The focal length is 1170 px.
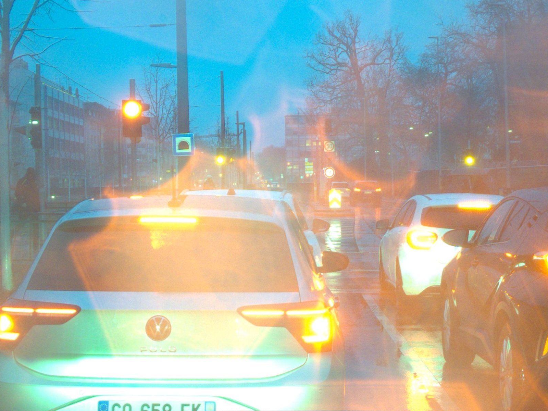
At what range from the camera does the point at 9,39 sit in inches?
571

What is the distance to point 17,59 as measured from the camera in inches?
572

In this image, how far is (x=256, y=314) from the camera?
17.0 feet

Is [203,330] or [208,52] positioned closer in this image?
[203,330]

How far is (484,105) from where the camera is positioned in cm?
1369

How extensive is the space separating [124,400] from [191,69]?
27.0 metres

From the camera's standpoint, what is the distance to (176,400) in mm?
5095

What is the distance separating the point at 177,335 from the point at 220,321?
0.19 m

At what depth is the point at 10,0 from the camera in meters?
14.4

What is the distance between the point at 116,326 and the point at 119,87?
2687 centimetres

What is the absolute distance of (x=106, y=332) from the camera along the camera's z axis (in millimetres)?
5156

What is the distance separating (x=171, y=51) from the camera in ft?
104

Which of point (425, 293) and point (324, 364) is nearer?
point (324, 364)

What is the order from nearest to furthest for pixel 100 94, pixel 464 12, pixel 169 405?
1. pixel 169 405
2. pixel 464 12
3. pixel 100 94

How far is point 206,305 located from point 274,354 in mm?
369

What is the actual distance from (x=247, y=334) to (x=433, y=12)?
9155 millimetres

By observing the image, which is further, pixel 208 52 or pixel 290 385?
pixel 208 52

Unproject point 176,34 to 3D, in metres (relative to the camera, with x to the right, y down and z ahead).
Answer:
(-2.62, -4.56, 31.53)

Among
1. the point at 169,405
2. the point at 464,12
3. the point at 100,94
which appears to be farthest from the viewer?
the point at 100,94

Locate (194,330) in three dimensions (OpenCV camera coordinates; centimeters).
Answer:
(-35, 54, 516)

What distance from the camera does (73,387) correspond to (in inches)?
203

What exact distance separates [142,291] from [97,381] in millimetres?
432

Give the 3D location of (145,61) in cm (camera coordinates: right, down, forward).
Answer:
(-344, -385, 3158)
